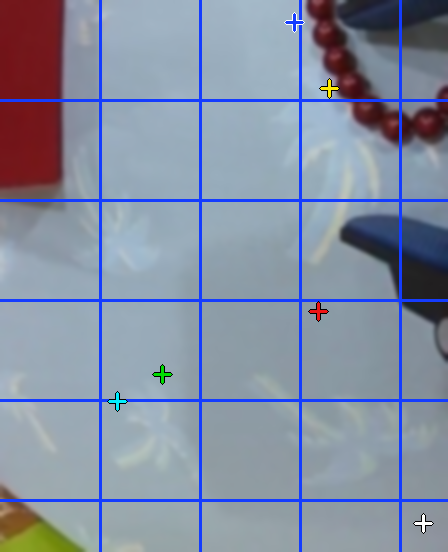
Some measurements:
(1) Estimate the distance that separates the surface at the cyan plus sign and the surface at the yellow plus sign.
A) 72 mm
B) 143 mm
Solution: B
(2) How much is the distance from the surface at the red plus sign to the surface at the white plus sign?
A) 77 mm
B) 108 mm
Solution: A
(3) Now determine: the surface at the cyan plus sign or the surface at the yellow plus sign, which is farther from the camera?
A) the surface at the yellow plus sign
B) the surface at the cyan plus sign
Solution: B
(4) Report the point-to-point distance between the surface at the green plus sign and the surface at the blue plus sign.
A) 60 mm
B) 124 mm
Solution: B
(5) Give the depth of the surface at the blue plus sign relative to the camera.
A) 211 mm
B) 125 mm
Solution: B
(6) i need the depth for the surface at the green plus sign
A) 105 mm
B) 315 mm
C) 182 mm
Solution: C
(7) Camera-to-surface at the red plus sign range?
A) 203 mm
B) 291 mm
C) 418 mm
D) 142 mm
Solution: D
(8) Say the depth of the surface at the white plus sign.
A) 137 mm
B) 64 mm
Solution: A
